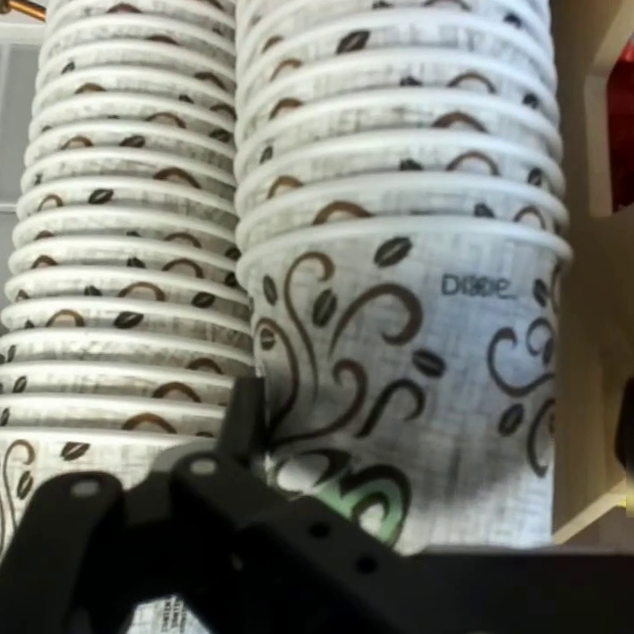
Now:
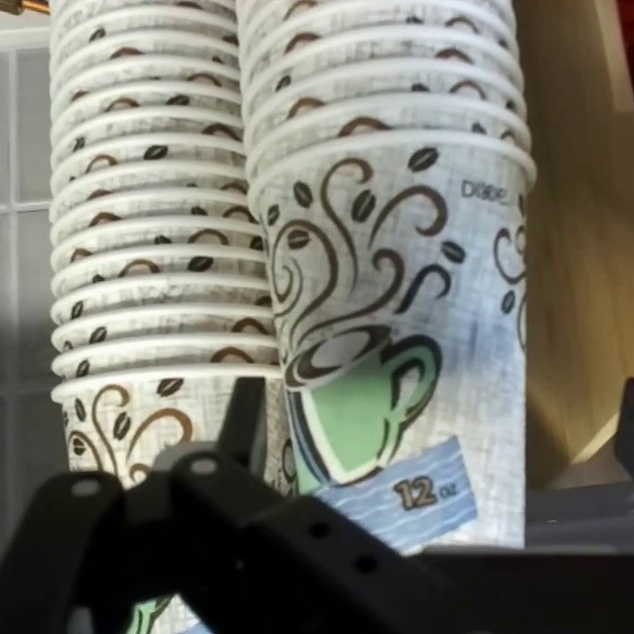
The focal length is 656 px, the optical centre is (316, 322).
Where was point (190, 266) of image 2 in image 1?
[117, 320]
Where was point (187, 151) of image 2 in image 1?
[133, 196]
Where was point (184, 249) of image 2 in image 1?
[114, 302]
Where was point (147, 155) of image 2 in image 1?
[90, 198]
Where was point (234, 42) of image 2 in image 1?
[204, 87]
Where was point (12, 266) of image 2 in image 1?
out of view
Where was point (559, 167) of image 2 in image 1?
hidden
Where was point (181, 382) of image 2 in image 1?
[86, 447]
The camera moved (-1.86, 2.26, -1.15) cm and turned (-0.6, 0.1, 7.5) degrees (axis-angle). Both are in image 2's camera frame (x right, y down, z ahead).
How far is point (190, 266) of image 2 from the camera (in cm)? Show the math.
Match in image 1: (117, 320)
Lens distortion: small
Without the rotation = (117, 320) rotated by (0.6, -0.1, -7.5) degrees = (117, 339)
Shift in x = 117 − 190 = -73 px
Pixels from centre = 117 − 316 = -199 px
Depth = (focal length × move right − pixels from centre × move ahead) ÷ shift = (656 × (-1.86) − (-199) × (-1.15)) ÷ (-73) = (-1220.16 − 228.85) ÷ (-73) = -1449.01 ÷ (-73) = 19.8 cm
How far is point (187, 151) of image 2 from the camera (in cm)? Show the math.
Match in image 1: (133, 196)
Lens distortion: small
Without the rotation = (133, 196) rotated by (0.6, -0.1, -7.5) degrees = (116, 214)
Shift in x = 116 − 187 = -71 px
Pixels from centre = 116 − 316 = -200 px
Depth = (focal length × move right − pixels from centre × move ahead) ÷ shift = (656 × (-1.86) − (-200) × (-1.15)) ÷ (-71) = (-1220.16 − 230) ÷ (-71) = -1450.16 ÷ (-71) = 20.4 cm
